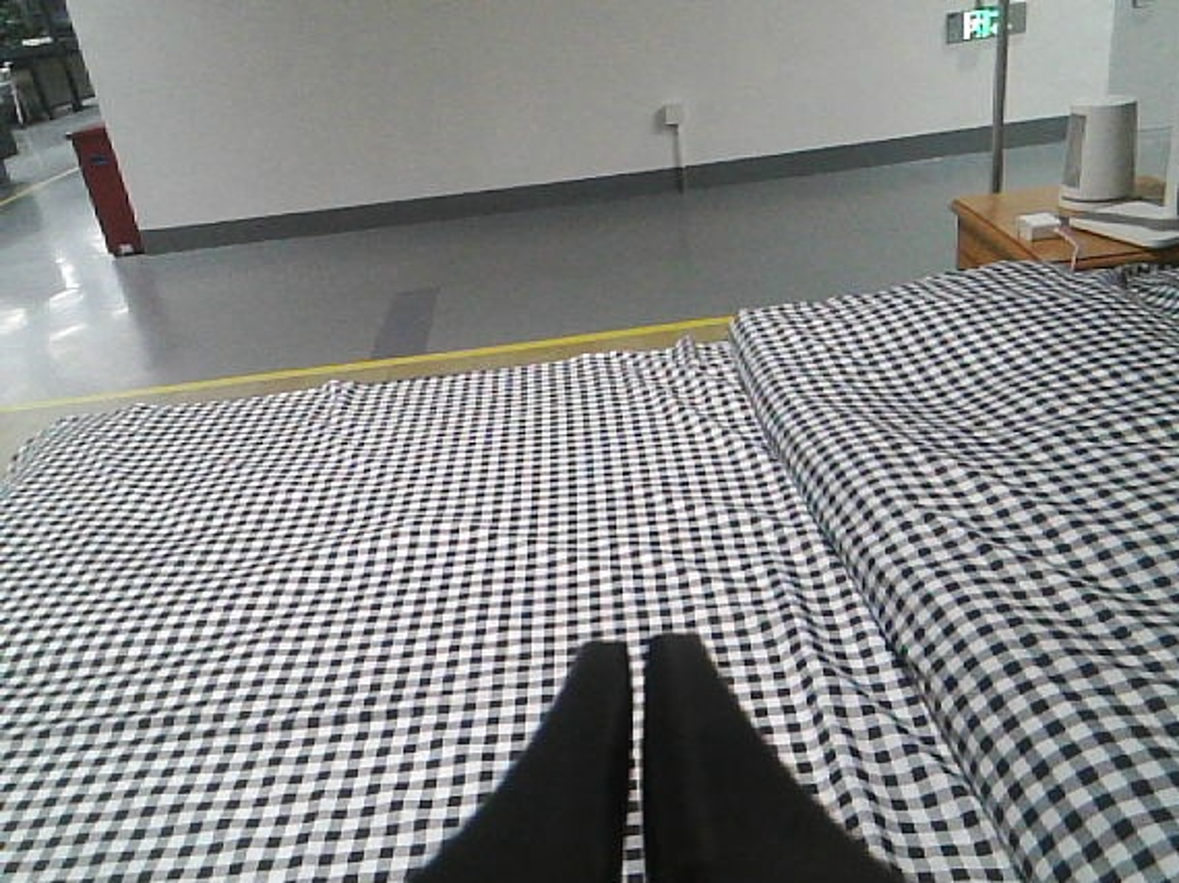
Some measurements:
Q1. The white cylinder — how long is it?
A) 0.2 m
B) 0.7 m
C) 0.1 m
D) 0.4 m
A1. A)

